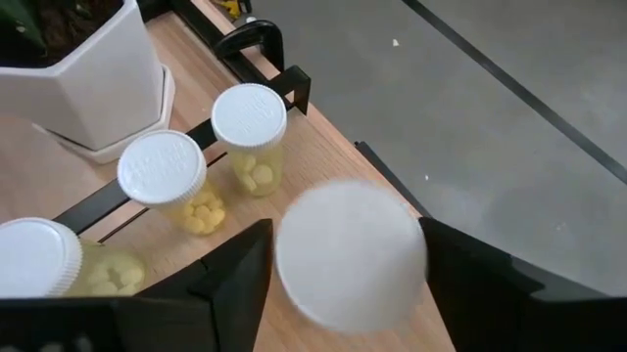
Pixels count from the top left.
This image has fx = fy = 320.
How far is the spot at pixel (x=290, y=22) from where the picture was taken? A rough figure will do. Somewhere near 1.5 m.
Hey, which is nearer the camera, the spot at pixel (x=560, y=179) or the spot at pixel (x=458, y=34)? The spot at pixel (x=560, y=179), by the look of it.
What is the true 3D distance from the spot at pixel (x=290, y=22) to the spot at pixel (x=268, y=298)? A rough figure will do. Looks like 1.6 m.
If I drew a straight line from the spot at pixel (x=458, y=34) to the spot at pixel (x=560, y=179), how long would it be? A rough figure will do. Somewhere around 0.8 m.
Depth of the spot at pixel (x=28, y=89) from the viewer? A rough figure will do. Roughly 0.2 m from the viewpoint.
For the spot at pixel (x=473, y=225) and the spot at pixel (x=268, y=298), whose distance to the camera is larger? The spot at pixel (x=473, y=225), I'd say.
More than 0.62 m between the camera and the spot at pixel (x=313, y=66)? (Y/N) Y.
